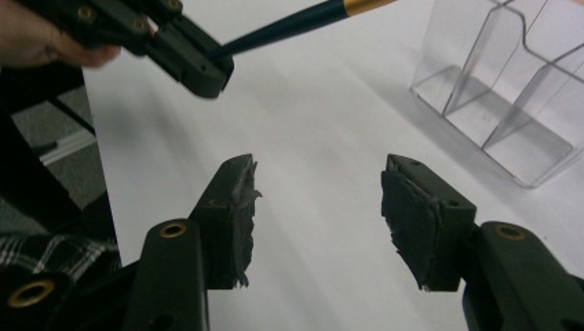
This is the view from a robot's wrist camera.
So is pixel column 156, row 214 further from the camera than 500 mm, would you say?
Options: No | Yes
No
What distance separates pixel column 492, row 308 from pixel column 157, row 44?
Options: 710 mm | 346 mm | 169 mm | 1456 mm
169 mm
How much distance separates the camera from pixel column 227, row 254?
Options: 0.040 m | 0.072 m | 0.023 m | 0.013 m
0.072 m
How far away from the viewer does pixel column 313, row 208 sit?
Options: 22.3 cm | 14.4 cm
22.3 cm
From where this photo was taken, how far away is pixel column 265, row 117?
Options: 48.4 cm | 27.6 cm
27.6 cm
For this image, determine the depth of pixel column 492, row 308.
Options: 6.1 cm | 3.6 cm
6.1 cm
